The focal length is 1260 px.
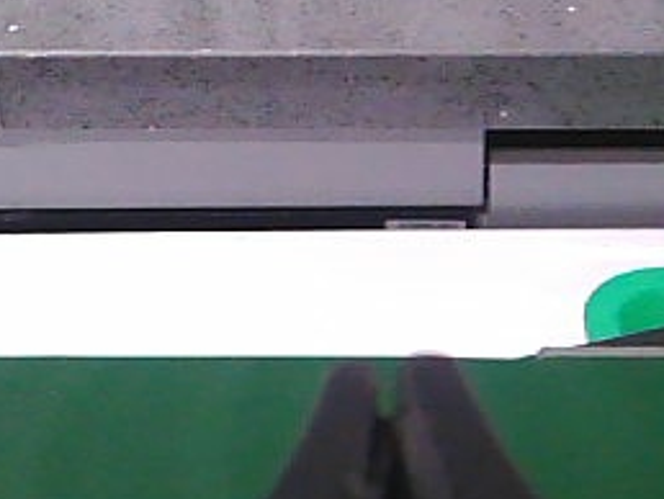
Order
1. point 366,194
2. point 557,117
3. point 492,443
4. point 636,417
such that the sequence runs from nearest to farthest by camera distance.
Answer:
point 492,443 < point 636,417 < point 557,117 < point 366,194

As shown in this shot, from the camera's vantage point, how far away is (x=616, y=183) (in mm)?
600

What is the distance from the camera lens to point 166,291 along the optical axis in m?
0.573

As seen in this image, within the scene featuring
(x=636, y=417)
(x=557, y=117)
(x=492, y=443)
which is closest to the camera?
(x=492, y=443)

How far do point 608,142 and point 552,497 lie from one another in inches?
11.17

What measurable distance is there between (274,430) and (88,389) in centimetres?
6.2

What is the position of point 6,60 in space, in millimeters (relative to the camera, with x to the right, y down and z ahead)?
(-145, -84, 566)

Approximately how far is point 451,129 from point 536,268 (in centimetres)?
7.6

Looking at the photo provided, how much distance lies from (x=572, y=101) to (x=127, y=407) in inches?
10.37

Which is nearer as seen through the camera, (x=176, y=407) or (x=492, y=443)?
(x=492, y=443)

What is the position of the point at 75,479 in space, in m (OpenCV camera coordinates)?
(-0.072, 0.064, 0.373)

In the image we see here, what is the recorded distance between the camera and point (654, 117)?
0.565 m

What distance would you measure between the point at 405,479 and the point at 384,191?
0.518 metres

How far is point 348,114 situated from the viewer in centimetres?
57.5

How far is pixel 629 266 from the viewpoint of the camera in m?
0.575

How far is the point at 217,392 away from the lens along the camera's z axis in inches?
15.81

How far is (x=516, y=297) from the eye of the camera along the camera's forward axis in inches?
21.94

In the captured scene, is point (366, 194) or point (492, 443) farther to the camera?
point (366, 194)

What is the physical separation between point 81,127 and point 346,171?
124 millimetres

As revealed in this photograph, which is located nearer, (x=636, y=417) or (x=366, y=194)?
(x=636, y=417)

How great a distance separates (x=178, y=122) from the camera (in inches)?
22.87

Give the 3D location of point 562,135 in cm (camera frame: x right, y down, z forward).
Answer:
(11.0, -5.4, 59.9)

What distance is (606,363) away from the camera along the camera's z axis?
40.4 cm
